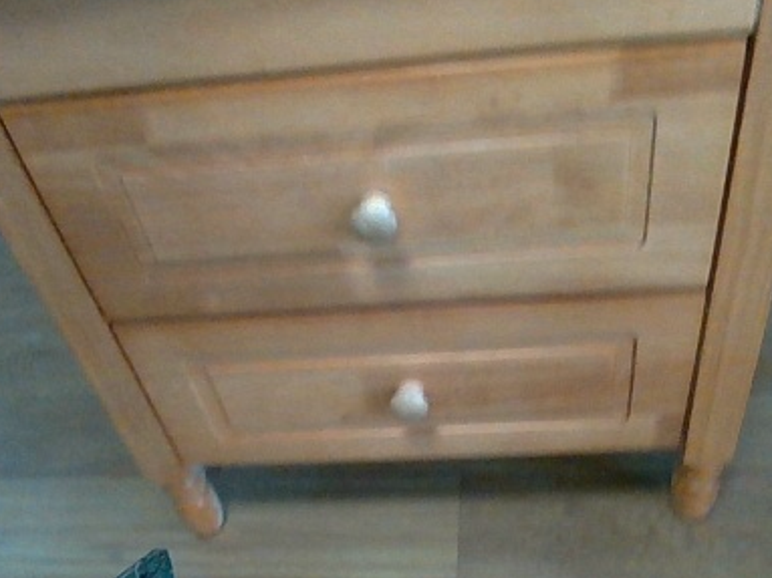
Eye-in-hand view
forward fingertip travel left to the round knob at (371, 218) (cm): 34.1
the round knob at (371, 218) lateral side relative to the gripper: left
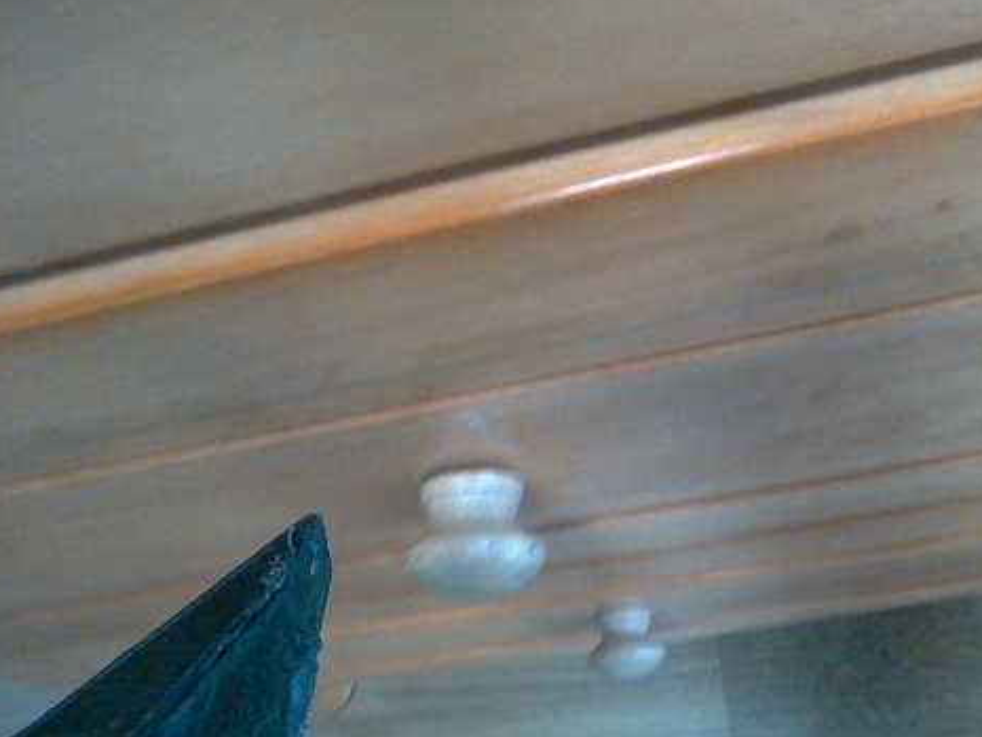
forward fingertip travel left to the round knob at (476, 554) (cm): 2.9
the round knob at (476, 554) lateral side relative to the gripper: left
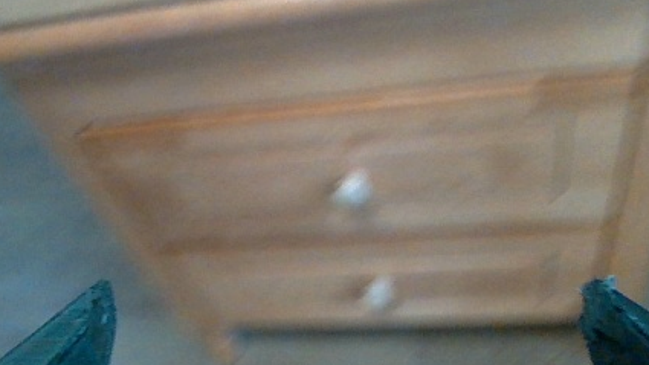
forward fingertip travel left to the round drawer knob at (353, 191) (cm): 29.6
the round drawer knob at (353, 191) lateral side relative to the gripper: right
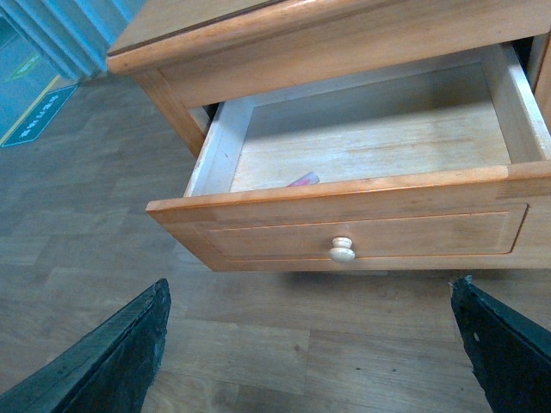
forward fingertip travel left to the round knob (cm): 17.6
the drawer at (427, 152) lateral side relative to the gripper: right
